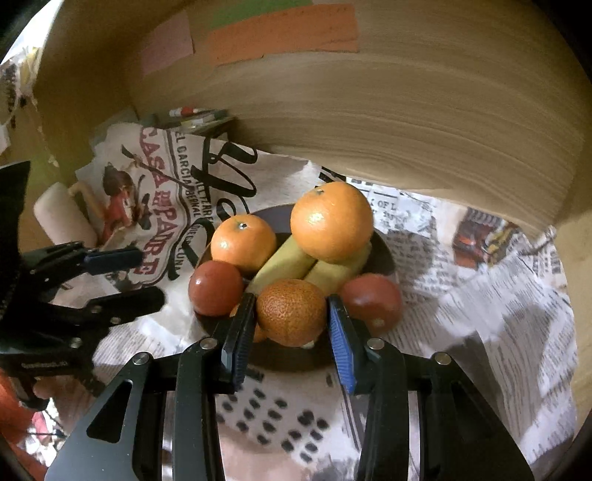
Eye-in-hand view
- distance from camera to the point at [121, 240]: 290 millimeters
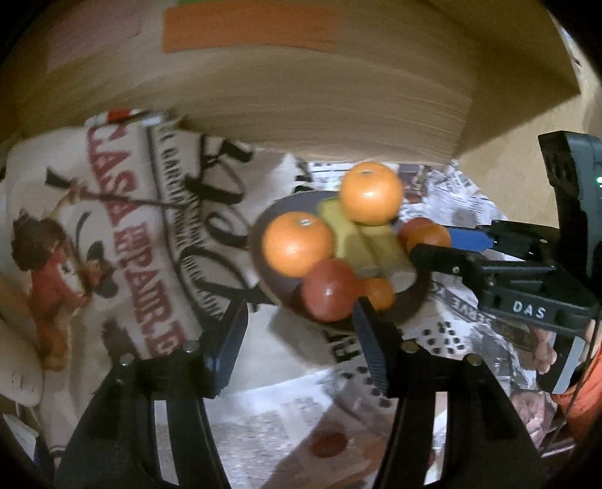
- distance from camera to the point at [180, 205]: 185 millimeters
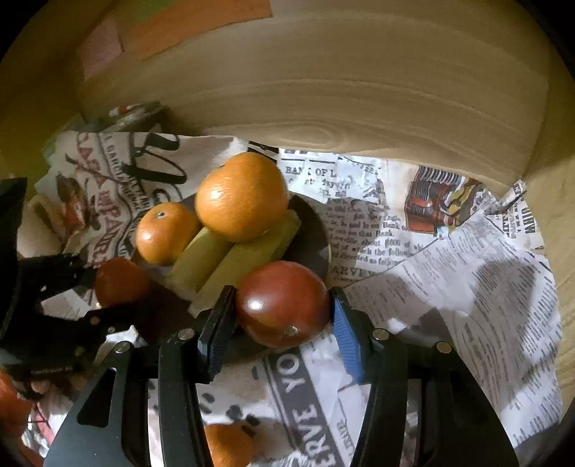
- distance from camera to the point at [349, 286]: 170 millimeters
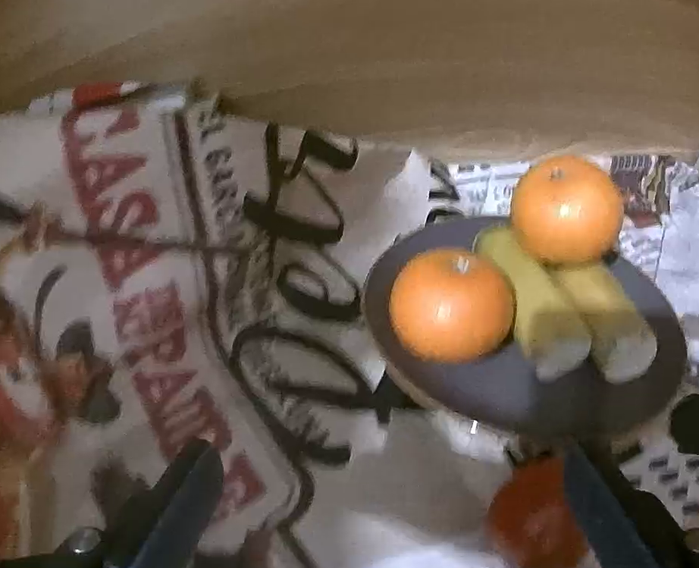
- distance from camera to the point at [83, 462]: 199 millimeters
